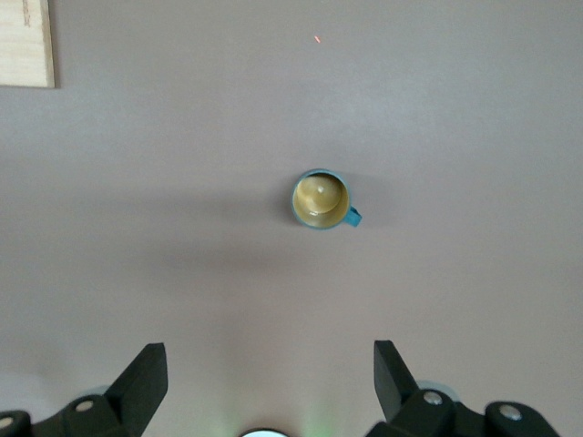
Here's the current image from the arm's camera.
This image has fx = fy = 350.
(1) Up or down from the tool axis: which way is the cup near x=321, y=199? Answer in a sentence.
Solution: For pointing at the cup near x=321, y=199, the required vertical shift in gripper coordinates is up.
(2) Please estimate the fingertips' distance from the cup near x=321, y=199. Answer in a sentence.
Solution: The distance separating the cup near x=321, y=199 from the fingertips is 42.1 centimetres.
